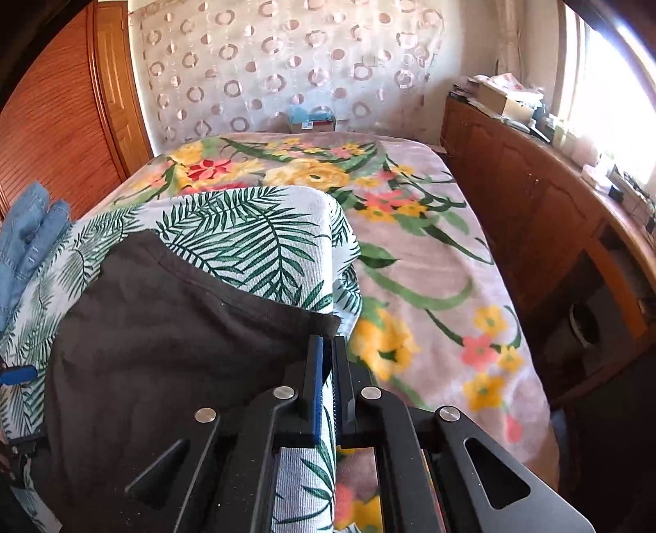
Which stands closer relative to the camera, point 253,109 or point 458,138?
point 458,138

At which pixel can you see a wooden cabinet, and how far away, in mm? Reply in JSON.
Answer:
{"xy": [533, 213], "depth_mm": 816}

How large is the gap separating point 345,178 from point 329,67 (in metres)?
1.264

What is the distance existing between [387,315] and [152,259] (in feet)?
1.346

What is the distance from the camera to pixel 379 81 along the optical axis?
1364 millimetres

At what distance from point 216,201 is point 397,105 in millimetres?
1816

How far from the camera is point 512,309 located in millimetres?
487

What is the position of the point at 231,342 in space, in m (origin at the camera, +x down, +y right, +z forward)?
(0.037, -0.057, 0.141)

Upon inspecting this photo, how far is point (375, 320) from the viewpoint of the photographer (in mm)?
477

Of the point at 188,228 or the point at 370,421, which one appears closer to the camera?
the point at 370,421

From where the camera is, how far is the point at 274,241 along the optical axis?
8.48 inches

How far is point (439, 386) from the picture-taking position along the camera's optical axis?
1.245 feet

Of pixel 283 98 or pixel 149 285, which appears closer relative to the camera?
pixel 149 285

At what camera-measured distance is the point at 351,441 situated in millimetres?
62

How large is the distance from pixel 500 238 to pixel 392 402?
1.363 metres

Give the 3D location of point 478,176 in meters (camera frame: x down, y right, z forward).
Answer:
(-0.623, 0.911, 1.233)

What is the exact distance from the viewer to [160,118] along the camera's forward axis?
149.8 cm

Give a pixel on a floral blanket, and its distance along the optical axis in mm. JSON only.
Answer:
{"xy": [410, 246], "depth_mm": 605}

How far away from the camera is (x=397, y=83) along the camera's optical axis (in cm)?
134.9
